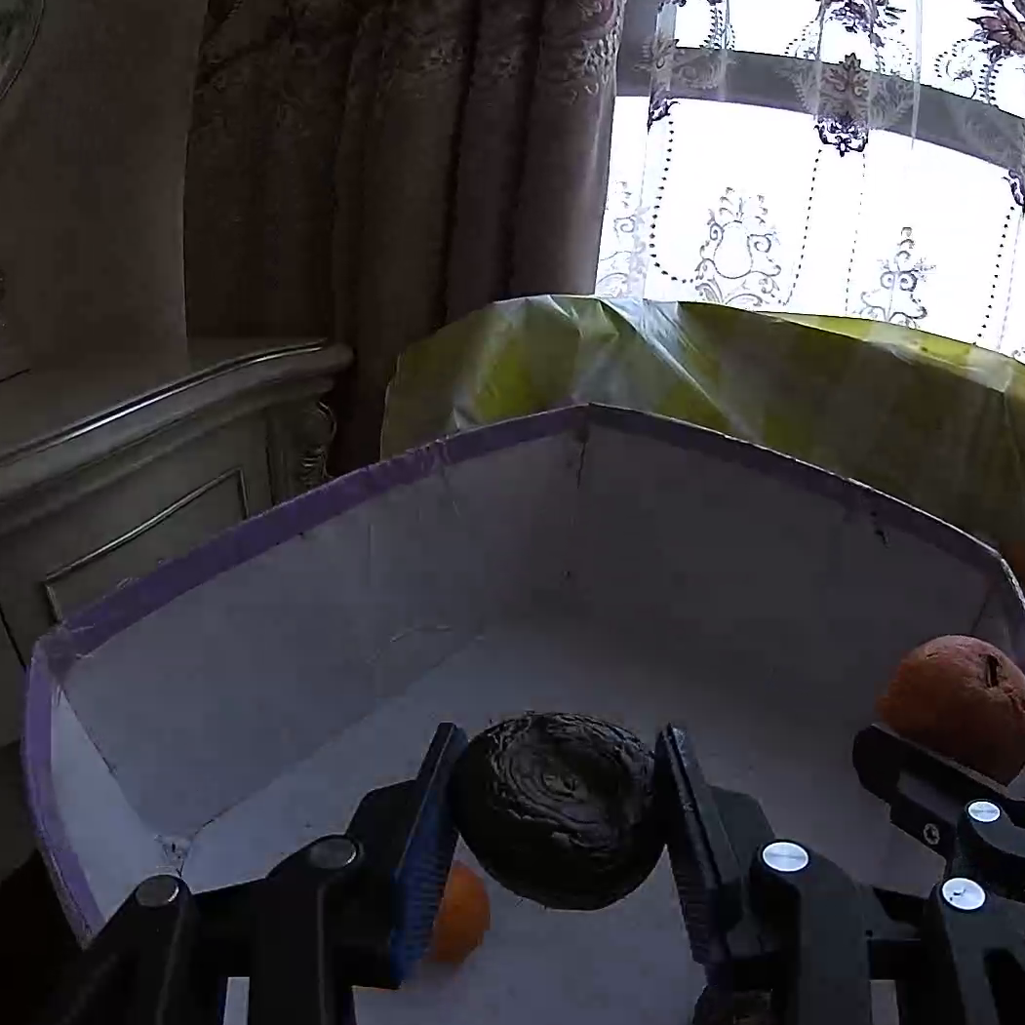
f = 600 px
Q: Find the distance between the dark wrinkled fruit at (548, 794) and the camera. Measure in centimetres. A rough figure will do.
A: 10 centimetres
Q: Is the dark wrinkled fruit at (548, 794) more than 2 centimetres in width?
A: yes
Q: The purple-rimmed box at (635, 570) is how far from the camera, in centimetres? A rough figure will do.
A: 36 centimetres
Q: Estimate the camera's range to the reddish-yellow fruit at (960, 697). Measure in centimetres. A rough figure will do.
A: 12 centimetres
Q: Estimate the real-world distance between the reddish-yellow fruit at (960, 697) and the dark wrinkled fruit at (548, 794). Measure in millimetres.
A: 100 millimetres
